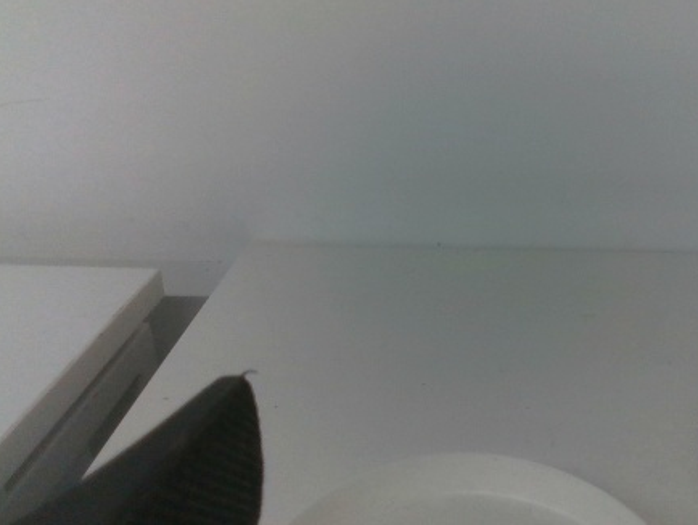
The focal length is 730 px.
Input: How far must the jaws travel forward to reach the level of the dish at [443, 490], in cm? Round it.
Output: Roughly 20 cm.
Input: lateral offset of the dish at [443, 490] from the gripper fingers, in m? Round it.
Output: Left 0.01 m.
